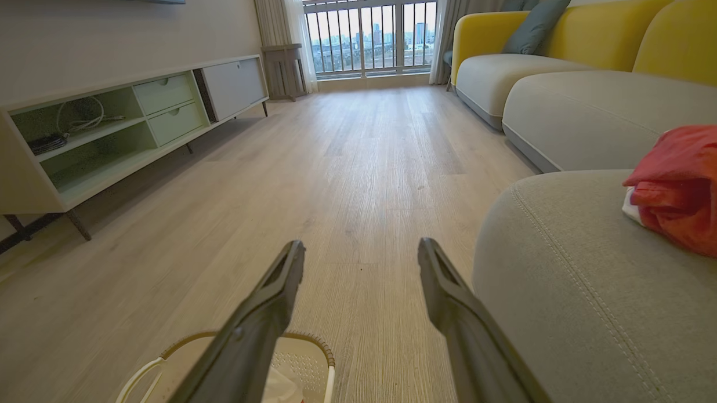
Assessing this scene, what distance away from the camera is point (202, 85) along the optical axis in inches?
68.34

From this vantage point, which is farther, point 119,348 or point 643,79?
point 643,79

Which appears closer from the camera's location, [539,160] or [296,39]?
[539,160]

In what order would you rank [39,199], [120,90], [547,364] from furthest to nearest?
[120,90], [39,199], [547,364]

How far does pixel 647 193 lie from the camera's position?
27.5 cm

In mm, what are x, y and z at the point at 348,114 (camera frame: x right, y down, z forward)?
(-88, -760, 2513)

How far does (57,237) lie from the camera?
1.157 m

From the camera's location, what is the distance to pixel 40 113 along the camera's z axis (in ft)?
3.601

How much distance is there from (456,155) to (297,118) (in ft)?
5.192

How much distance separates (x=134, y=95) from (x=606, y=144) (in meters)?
1.804

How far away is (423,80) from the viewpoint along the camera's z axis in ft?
11.803

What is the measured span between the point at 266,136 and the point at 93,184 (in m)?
1.167

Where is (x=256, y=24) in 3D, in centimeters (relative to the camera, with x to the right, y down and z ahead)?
(-116.3, -201.9, 321.9)

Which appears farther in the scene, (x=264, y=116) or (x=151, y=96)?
(x=264, y=116)

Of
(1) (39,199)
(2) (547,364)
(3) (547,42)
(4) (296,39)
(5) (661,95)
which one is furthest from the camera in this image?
(4) (296,39)

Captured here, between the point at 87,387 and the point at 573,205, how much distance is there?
0.982 metres

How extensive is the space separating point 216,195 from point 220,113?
2.617ft

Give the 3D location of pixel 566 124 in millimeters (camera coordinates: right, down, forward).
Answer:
(710, -261, 964)

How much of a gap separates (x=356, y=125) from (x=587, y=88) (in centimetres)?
146.2

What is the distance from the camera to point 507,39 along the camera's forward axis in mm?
2457

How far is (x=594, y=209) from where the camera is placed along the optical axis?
34.7 centimetres

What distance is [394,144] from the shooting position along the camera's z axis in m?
1.726

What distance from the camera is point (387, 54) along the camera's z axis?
12.403 ft
